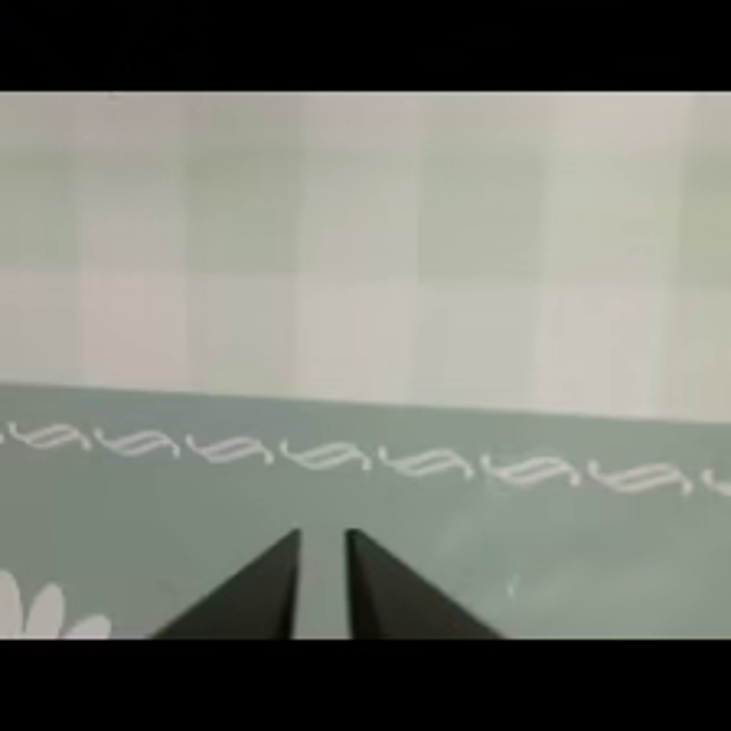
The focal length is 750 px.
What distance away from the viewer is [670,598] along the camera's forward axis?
0.891ft

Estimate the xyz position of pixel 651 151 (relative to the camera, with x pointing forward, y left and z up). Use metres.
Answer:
(0.245, -0.109, 0.083)

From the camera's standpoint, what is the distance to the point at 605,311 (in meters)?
0.258

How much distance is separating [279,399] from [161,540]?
0.078m

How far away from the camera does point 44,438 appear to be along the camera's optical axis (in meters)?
0.305

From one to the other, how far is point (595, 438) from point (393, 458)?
7.3 cm

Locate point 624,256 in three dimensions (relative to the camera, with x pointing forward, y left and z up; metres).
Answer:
(0.253, -0.104, 0.051)

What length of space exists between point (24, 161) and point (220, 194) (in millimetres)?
77

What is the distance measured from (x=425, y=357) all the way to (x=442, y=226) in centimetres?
4.6

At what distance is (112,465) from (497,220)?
0.175 meters

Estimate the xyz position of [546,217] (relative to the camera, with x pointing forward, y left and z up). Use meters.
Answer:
(0.255, -0.078, 0.064)

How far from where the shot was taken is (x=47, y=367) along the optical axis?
0.979 feet

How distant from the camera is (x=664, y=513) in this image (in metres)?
0.267

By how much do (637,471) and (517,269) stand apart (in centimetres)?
8.4

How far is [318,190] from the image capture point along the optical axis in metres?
0.266

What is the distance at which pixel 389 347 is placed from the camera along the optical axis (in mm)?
273

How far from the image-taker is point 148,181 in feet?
0.905

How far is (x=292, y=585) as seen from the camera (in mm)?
166
